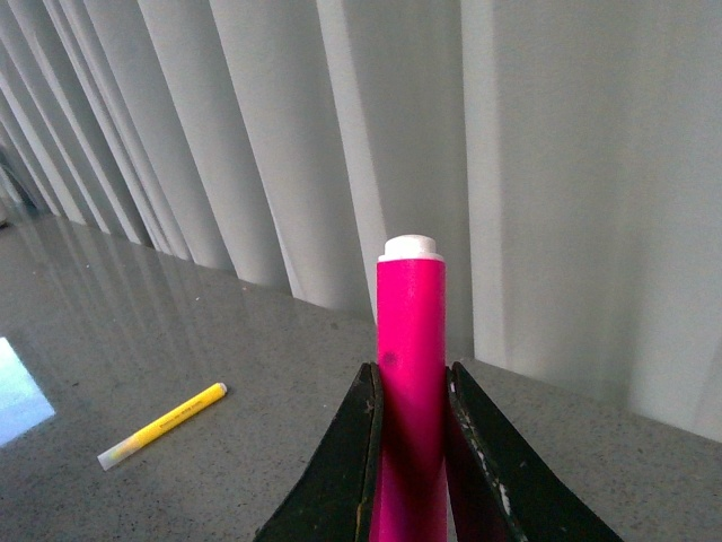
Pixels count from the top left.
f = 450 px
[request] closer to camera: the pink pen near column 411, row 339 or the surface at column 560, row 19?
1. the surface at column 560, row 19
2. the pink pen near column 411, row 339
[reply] 2
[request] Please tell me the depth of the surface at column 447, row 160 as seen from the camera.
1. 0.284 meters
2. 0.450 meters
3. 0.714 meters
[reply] 2
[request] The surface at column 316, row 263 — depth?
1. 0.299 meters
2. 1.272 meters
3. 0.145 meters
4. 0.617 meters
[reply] 4
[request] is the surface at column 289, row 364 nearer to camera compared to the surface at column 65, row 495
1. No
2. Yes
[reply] 1
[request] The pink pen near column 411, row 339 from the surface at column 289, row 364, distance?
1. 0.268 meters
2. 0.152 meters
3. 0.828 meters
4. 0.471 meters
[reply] 4
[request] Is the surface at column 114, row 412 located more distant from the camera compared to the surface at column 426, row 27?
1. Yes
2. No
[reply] 1
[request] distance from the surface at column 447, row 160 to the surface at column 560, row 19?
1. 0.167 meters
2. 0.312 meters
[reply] 1
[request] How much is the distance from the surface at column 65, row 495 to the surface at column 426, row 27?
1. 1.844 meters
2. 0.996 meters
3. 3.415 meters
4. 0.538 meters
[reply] 4
